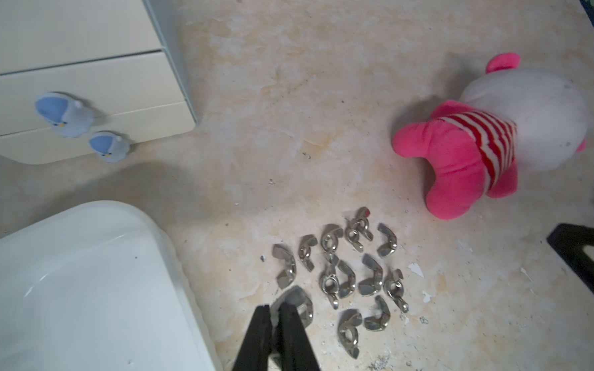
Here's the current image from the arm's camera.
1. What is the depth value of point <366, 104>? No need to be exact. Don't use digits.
Twelve inches
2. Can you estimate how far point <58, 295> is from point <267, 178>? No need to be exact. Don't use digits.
Nine inches
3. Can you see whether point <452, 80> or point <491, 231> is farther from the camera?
Point <452, 80>
